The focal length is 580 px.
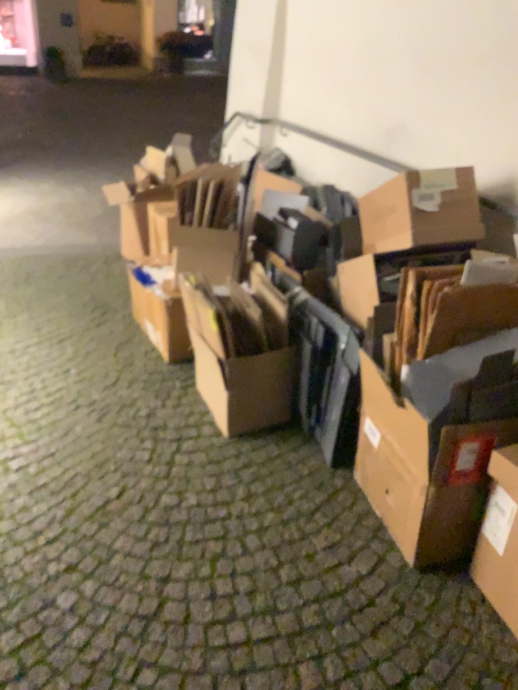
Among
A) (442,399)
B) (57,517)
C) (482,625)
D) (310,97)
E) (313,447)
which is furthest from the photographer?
(310,97)

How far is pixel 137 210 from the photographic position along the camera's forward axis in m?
3.50

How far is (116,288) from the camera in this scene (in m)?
3.45

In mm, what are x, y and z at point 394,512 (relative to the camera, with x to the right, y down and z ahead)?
(403, 518, 1721)

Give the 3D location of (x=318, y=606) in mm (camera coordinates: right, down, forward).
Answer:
(161, 716, 1543)

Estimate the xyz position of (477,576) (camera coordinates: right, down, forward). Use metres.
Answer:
(0.60, 0.65, 1.58)

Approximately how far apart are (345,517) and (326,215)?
4.00ft

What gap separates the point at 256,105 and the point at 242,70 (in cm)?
28

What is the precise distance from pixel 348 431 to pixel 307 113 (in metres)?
1.98

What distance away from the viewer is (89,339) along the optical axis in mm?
2846

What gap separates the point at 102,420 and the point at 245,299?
0.74m

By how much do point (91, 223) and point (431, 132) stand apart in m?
3.25

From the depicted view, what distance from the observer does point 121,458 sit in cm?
206

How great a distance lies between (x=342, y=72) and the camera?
291 centimetres

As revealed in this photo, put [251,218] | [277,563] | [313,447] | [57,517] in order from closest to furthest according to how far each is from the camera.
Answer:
[277,563]
[57,517]
[313,447]
[251,218]

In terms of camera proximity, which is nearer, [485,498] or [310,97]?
[485,498]

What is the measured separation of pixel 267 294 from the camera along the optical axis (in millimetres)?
2188

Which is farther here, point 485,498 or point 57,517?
point 57,517

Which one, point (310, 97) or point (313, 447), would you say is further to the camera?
point (310, 97)

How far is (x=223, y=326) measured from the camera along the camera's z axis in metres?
2.01

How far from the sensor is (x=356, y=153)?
2.89 m

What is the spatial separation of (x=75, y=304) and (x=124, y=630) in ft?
6.93

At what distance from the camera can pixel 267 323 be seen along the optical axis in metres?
2.10
